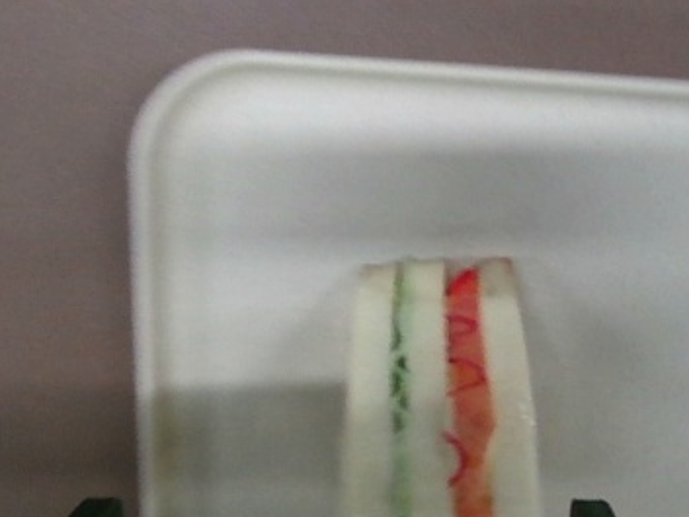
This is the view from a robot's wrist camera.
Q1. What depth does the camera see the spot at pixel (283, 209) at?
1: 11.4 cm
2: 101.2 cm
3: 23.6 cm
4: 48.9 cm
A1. 3

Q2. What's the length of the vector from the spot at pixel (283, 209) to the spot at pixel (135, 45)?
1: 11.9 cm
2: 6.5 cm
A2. 2

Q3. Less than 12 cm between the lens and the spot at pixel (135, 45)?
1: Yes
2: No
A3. 2

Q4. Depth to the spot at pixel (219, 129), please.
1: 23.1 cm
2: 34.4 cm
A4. 1

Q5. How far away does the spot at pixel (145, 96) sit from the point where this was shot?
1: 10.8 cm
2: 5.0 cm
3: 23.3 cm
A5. 3

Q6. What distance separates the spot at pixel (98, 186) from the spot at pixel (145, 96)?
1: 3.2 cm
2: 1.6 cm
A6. 1

